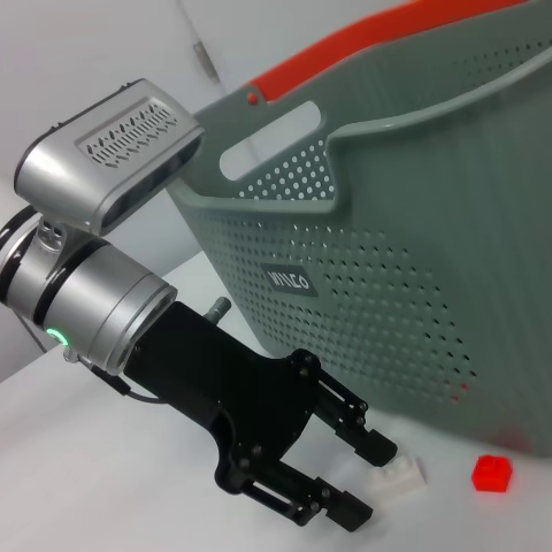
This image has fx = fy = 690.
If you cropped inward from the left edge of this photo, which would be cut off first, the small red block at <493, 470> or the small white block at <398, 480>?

the small white block

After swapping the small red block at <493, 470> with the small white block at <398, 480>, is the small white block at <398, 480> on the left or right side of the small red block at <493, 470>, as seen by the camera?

right

